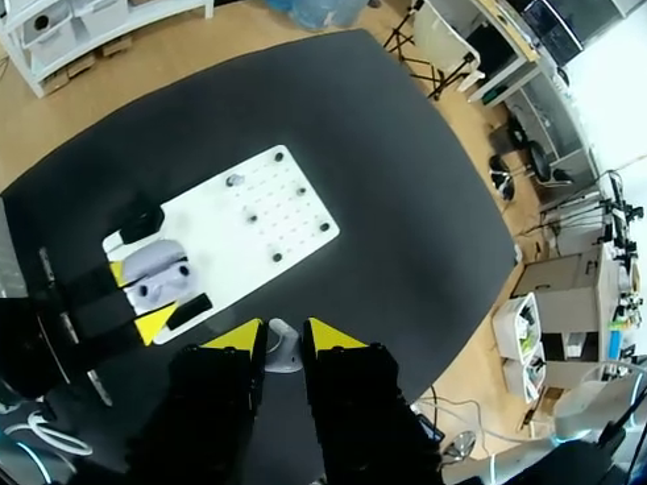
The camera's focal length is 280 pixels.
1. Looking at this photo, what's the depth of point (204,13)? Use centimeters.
Somewhere near 114 centimeters.
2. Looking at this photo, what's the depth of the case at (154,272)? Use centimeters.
Somewhere near 16 centimeters.
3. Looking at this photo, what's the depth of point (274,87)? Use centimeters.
Somewhere near 41 centimeters.
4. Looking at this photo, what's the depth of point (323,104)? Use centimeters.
Somewhere near 44 centimeters.
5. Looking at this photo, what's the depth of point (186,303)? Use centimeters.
Somewhere near 30 centimeters.
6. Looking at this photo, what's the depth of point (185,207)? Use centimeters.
Somewhere near 33 centimeters.
